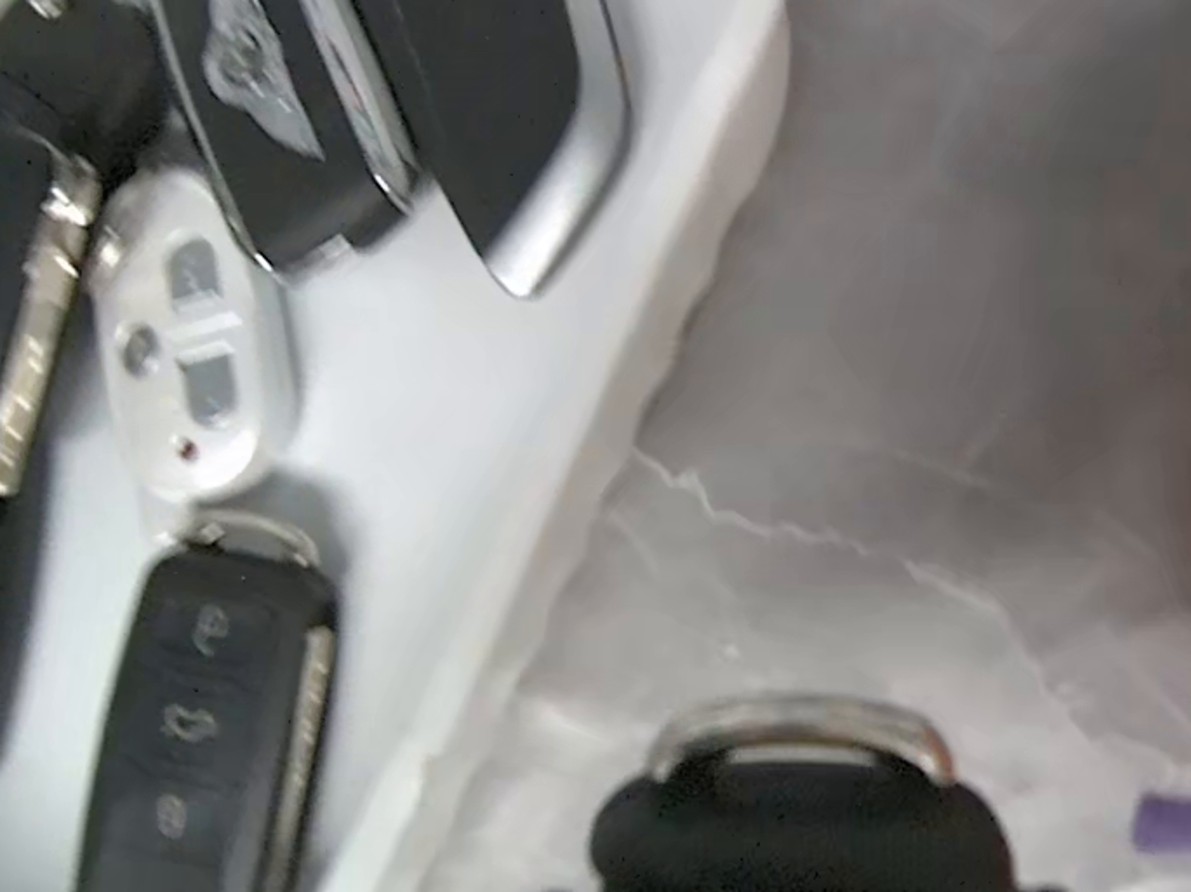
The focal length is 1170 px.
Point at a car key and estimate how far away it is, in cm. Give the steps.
Position in the image: (221, 685)
Edge pixels: (103, 734), (312, 774)
Size in pixels = sqrt((312 - 103)**2 + (774 - 734)**2) = 213 px
Actual size ~ 3.4 cm
Depth = focal length * actual size / size in pixels = 1170 * 3.4 / 213 = 18.7 cm
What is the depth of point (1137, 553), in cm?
18.5
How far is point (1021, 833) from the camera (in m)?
0.182
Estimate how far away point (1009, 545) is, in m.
0.188
